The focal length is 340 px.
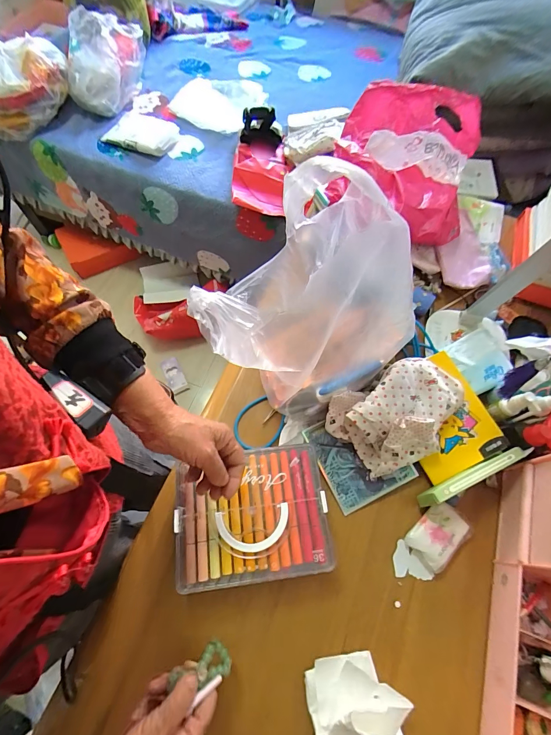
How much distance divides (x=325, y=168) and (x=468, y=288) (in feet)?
1.62

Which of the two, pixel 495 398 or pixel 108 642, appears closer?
pixel 108 642

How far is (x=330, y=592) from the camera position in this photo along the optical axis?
0.47 meters

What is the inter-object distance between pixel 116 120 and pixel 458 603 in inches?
64.88

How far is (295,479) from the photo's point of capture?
47.8cm

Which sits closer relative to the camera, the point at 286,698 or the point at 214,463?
the point at 214,463

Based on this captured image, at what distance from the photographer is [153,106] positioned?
1.29 meters

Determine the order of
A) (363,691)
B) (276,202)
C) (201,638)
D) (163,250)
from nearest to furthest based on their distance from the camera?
(363,691) < (201,638) < (276,202) < (163,250)

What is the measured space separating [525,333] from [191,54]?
1.69 m

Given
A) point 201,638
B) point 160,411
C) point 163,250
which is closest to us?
point 160,411

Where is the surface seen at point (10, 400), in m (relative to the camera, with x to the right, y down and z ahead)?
(-0.168, 0.021, 0.214)

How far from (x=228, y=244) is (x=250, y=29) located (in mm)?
1003

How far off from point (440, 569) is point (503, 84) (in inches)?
45.38

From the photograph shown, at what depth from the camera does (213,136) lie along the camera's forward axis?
127.3 cm

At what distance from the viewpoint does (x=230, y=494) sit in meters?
0.39

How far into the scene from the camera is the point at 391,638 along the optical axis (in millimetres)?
439

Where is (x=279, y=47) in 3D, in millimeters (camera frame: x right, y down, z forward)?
(17, -1425, 1499)

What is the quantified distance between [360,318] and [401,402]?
0.14 metres

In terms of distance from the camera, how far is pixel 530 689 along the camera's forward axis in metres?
0.41

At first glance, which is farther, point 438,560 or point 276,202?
point 276,202

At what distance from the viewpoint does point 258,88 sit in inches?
51.04

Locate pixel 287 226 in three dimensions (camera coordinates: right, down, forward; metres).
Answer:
(0.015, -0.172, 0.410)

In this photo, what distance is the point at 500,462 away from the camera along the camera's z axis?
1.544 feet
